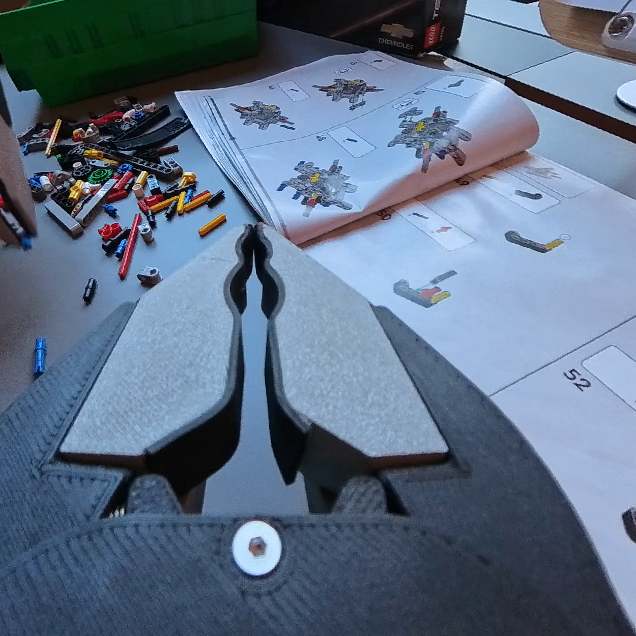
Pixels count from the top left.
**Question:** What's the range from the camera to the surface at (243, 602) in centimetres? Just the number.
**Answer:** 4.9

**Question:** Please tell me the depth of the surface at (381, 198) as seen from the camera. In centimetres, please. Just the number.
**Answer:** 26.0

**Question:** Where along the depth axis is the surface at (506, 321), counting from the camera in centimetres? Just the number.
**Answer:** 21.5

